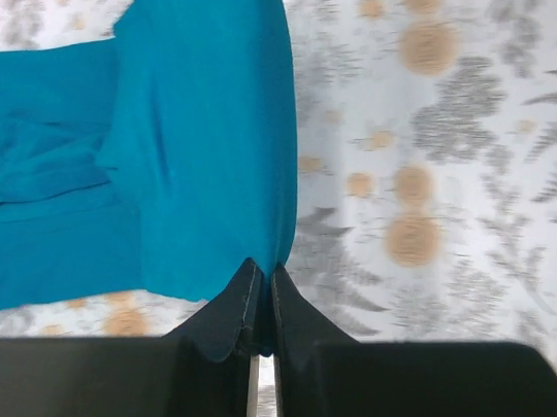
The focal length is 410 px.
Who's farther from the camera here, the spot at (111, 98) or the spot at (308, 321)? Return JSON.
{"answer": "spot at (111, 98)"}
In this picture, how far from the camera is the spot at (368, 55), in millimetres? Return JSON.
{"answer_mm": 317}
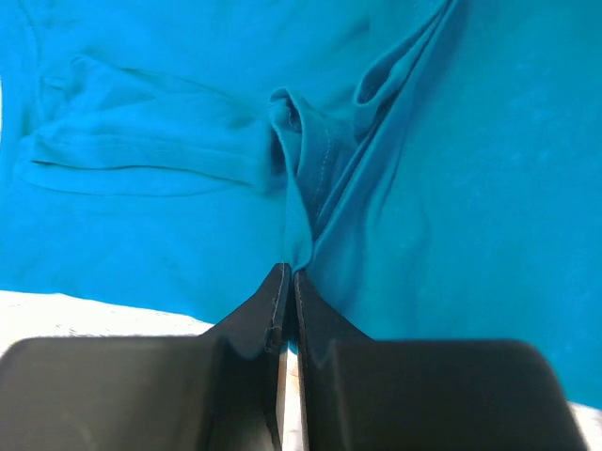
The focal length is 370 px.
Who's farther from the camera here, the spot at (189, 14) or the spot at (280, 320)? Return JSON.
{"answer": "spot at (189, 14)"}
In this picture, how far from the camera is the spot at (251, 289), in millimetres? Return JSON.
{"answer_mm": 198}
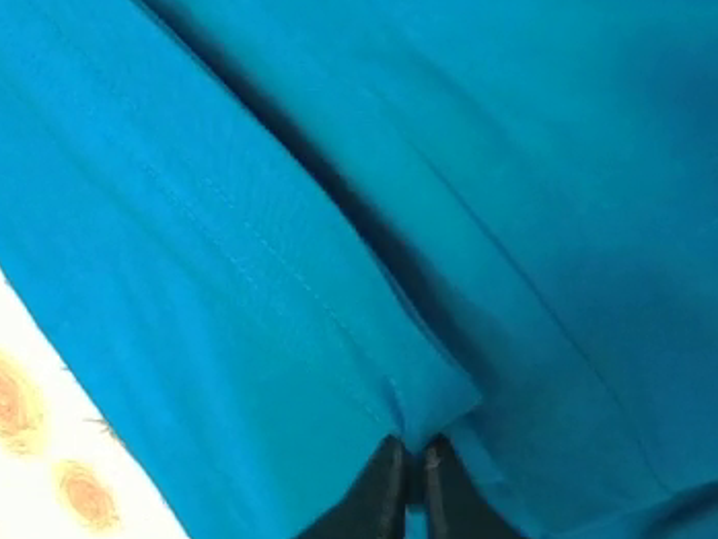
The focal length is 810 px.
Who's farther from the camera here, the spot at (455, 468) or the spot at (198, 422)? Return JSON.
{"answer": "spot at (198, 422)"}
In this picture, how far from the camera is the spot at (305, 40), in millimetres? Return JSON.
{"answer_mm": 173}
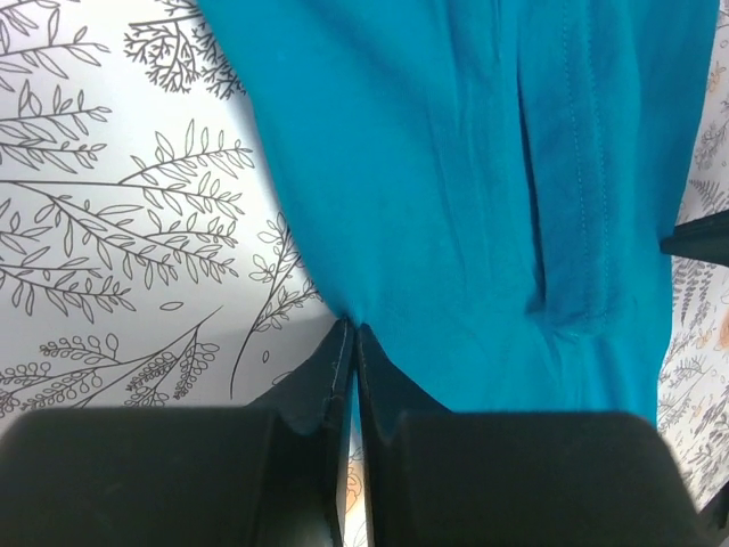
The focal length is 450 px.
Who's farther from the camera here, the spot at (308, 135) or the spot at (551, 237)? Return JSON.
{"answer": "spot at (551, 237)"}
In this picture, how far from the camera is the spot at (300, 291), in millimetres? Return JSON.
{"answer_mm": 140}
